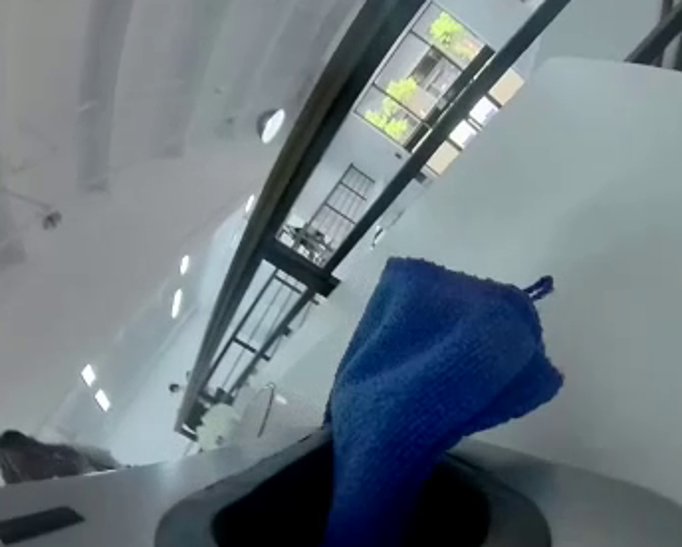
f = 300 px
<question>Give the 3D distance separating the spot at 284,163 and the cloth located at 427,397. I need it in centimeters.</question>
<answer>68.3 centimeters.</answer>
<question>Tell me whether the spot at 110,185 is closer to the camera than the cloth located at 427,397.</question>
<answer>No.</answer>
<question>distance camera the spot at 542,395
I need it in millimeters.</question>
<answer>76 millimeters.</answer>
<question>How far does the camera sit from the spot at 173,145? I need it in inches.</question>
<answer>182.0 inches.</answer>
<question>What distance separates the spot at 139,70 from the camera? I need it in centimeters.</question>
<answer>315.8 centimeters.</answer>
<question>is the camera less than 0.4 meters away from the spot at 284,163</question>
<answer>No.</answer>
